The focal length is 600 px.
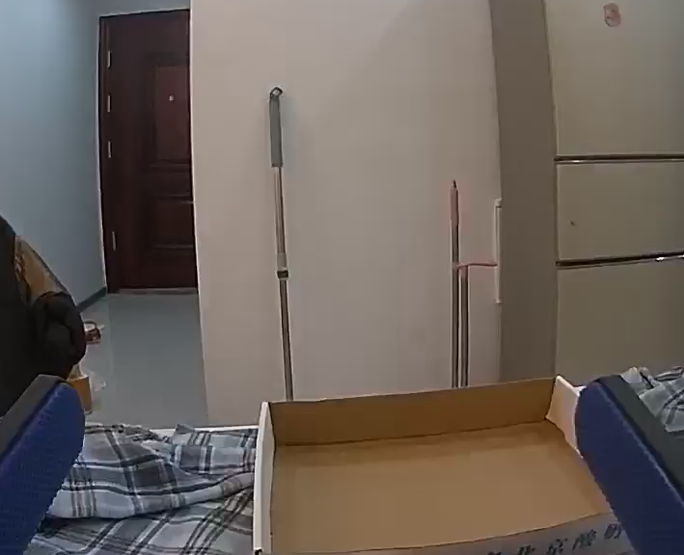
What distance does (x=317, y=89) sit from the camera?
1.718 m

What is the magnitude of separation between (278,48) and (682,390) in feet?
5.097

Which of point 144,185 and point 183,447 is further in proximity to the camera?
point 144,185

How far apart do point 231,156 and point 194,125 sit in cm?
14.9

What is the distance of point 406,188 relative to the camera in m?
1.776

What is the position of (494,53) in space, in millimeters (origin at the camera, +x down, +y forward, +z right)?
(-688, 1708, 480)

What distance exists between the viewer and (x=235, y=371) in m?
1.847

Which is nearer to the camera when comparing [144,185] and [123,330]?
[123,330]

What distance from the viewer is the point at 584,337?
4.572ft

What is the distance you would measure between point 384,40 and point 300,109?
33.5cm

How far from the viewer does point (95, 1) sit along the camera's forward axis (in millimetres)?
3986

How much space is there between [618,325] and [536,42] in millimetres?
740

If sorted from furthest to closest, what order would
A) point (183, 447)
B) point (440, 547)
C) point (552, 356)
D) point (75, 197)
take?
point (75, 197) → point (552, 356) → point (183, 447) → point (440, 547)

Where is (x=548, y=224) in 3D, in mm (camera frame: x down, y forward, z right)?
(-121, 1394, 508)

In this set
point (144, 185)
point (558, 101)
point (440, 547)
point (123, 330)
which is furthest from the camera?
point (144, 185)

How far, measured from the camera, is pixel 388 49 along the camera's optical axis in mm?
1707

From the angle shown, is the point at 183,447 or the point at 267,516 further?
the point at 183,447

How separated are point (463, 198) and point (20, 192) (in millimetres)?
2473

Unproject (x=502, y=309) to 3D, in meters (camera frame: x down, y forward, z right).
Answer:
(0.108, 1.822, 0.502)

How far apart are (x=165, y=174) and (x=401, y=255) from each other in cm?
295.8

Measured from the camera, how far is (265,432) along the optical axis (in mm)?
405

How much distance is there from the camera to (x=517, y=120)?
61.57 inches

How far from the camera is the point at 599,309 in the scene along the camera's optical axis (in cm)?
138.0
